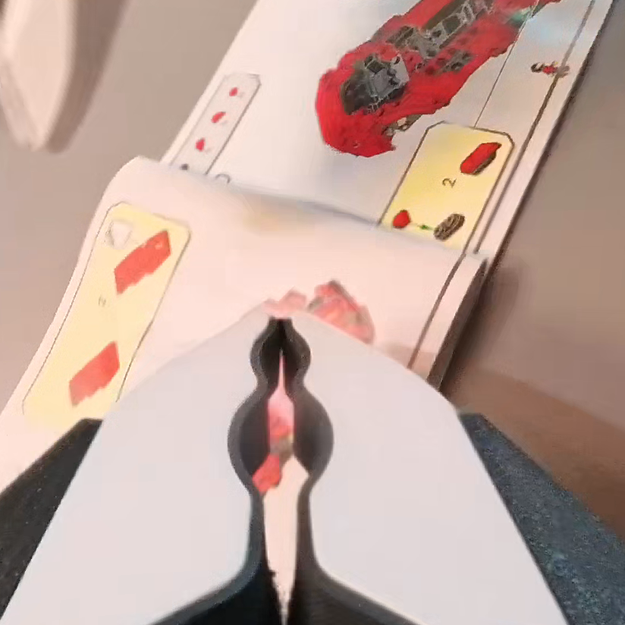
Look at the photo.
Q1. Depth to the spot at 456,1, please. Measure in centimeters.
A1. About 22.7 centimeters

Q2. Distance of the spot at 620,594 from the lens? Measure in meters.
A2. About 0.068 meters

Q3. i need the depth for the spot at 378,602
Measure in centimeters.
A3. About 6.6 centimeters

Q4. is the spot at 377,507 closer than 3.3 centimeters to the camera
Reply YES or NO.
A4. NO

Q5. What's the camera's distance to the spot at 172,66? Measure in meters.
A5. About 0.250 meters

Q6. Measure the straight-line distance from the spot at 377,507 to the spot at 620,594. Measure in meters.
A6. About 0.029 meters

